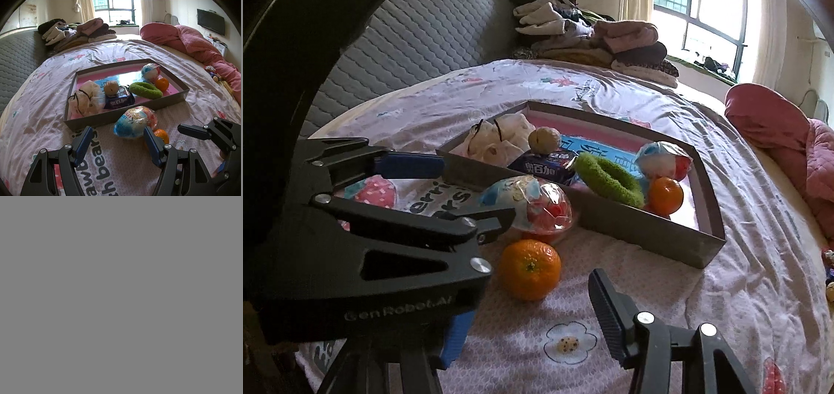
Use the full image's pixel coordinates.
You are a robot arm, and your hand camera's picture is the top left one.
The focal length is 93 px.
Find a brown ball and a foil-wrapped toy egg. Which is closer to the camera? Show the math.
Brown ball: at (110, 88), depth ≈ 18.0 cm
Foil-wrapped toy egg: at (135, 122), depth ≈ 12.5 cm
Depths: 12.5 < 18.0
Closer: foil-wrapped toy egg
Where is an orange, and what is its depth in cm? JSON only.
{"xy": [162, 135], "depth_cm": 12.3}
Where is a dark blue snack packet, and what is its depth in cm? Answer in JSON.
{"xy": [119, 99], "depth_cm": 18.4}
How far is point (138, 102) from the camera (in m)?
0.191
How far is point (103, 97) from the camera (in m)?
0.196
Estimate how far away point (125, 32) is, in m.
2.220
